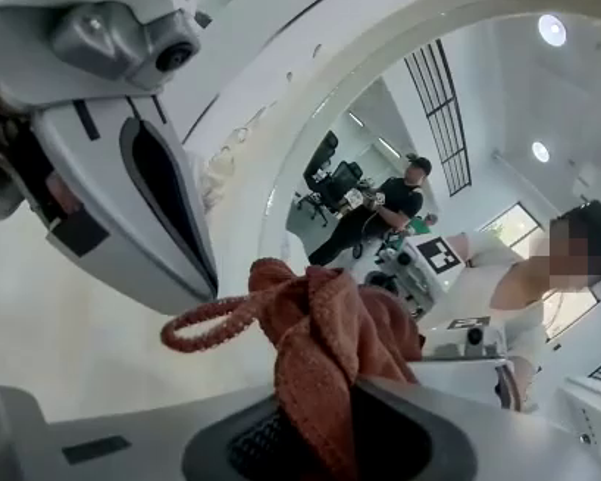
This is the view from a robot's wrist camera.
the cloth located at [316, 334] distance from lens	8.8 centimetres
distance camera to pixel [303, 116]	25.5 centimetres
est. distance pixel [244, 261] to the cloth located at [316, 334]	14.8 centimetres
